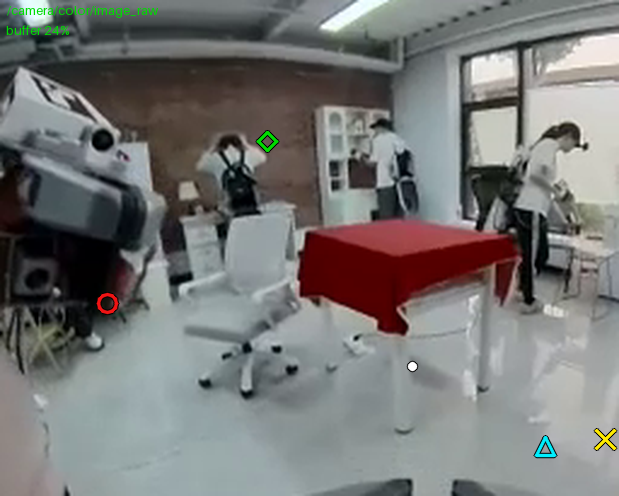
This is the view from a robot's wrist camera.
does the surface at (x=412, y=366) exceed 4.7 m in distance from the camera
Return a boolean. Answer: False
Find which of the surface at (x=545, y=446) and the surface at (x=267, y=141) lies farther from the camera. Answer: The surface at (x=267, y=141).
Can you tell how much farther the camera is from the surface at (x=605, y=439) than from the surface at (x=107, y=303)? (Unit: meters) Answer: 0.78 m.
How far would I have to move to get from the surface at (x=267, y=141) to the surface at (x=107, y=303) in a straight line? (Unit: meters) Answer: 4.50 m.
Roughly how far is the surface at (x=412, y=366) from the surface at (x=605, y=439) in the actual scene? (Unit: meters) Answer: 1.09 m.
